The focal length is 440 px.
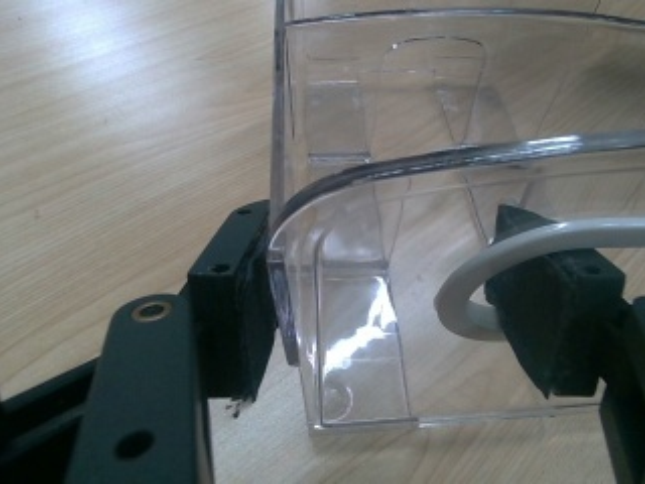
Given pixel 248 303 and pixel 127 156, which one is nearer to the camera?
pixel 248 303

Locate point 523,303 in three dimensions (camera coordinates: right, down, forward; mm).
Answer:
(43, 13, 89)

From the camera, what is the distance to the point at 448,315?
98 millimetres

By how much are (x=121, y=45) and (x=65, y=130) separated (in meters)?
0.10

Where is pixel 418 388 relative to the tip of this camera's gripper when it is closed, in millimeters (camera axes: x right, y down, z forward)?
(27, 67, 77)

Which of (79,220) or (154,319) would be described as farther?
(79,220)

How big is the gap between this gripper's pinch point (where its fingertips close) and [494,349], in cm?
11.9

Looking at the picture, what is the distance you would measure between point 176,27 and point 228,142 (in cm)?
14.9

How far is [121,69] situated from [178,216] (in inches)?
5.93

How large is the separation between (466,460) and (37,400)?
15.3cm

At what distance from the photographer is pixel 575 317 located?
7.5cm

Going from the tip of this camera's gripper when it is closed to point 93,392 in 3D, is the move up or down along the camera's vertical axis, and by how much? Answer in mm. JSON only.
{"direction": "down", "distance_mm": 25}

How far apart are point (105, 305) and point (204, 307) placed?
152 millimetres

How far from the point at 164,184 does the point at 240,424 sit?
14.3 centimetres

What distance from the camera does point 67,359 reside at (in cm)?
19.4

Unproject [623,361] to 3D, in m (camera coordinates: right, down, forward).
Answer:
(0.051, 0.020, 0.070)

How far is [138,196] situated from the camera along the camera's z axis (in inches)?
9.83

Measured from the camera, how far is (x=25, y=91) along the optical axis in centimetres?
30.6

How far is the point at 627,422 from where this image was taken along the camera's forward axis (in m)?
0.07

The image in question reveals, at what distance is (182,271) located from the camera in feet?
0.72

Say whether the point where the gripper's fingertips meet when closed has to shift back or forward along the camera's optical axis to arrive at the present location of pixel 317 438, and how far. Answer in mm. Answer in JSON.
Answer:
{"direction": "forward", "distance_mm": 67}

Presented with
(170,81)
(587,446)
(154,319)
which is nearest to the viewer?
(154,319)

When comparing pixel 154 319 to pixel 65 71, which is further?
pixel 65 71

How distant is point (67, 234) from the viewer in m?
0.23

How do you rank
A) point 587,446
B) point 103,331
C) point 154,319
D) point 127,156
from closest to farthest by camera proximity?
1. point 154,319
2. point 587,446
3. point 103,331
4. point 127,156

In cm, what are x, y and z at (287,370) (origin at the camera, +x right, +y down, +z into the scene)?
(-1.5, 5.5, 19.1)

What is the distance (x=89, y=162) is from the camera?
26.6 centimetres
